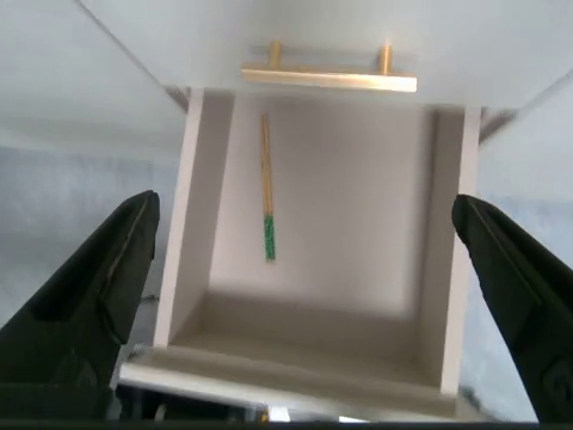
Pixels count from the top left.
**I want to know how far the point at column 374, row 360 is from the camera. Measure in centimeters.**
About 55.8 centimetres from the camera.

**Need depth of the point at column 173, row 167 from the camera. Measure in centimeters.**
Looks like 99.5 centimetres.

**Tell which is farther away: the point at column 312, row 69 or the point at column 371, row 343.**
It would be the point at column 371, row 343.

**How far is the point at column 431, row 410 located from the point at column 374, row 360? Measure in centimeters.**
The distance is about 14.6 centimetres.

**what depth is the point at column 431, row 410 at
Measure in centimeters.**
Somewhere near 41.4 centimetres.

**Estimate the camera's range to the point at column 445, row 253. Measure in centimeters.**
48.2 centimetres or so.

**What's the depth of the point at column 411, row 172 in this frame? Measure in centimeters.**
About 58.7 centimetres from the camera.

